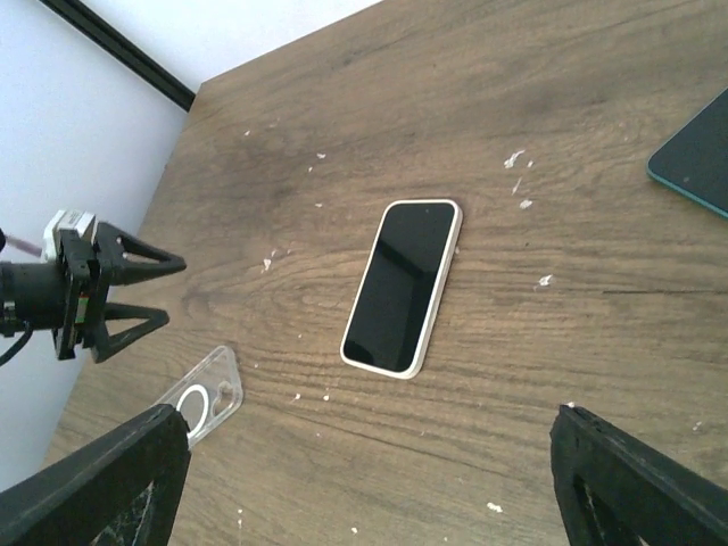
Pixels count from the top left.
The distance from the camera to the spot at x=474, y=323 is 327 millimeters.
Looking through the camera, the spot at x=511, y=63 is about 404 millimeters away.
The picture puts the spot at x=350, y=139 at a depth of 498 millimeters.
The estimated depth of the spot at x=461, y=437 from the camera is 301 millimeters.
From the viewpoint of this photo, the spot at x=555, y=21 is 393 millimeters away.
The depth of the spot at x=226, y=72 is 775 millimeters.
